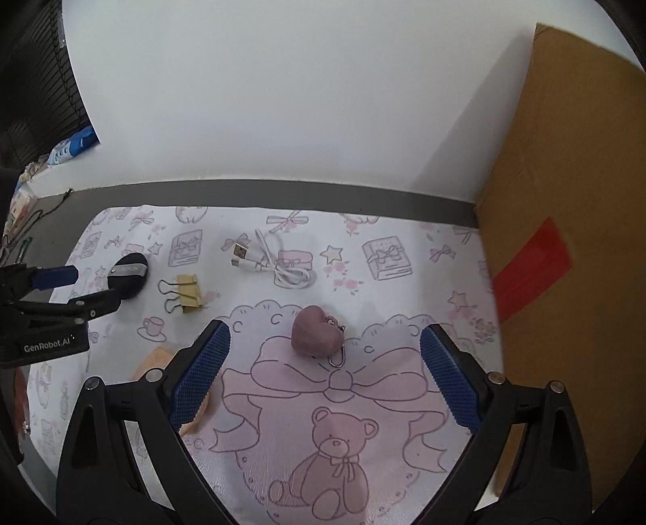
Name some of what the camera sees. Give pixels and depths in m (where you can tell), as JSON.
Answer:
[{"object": "cardboard box", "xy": [565, 226]}, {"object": "pink heart charm", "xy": [316, 336], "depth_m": 0.153}]

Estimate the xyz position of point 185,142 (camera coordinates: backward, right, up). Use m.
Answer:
(-0.242, -0.164, 0.135)

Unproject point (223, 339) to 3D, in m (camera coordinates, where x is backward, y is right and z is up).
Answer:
(-0.104, -0.046, -0.039)

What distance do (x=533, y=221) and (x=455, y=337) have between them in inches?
4.27

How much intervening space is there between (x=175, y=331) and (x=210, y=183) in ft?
0.610

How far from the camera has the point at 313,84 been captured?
0.179 m

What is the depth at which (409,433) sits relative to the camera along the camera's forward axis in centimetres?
12.9

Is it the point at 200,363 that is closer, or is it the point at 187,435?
the point at 200,363

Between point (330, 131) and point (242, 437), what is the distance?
0.266m

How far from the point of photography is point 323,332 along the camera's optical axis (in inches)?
6.05

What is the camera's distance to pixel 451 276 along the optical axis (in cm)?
19.8

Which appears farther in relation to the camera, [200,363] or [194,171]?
[194,171]

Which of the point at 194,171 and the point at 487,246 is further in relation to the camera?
the point at 194,171

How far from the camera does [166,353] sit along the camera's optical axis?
14.6cm

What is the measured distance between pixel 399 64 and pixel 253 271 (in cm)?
21.3

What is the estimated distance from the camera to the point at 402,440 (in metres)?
0.126

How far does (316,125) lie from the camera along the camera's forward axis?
21.5cm

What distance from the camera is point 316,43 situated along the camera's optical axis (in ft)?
0.480
